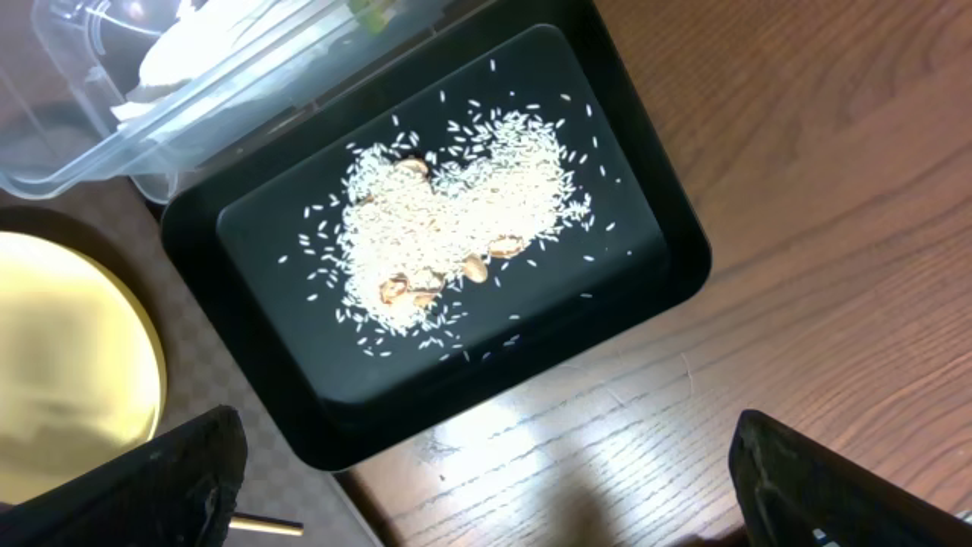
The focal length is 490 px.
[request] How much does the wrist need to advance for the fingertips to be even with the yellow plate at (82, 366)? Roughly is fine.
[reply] 201 mm.
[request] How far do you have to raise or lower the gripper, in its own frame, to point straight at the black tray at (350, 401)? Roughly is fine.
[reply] 147 mm down.
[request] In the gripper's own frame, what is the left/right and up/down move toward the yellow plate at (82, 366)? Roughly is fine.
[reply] 273 mm to the left and 126 mm down.
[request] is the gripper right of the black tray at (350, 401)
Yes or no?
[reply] Yes.
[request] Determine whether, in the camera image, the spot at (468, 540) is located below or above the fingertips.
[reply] Below.
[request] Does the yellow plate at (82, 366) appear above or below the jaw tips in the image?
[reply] Above.
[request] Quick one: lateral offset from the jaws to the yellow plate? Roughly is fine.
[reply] 273 mm to the left.
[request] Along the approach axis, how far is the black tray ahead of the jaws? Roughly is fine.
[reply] 194 mm.
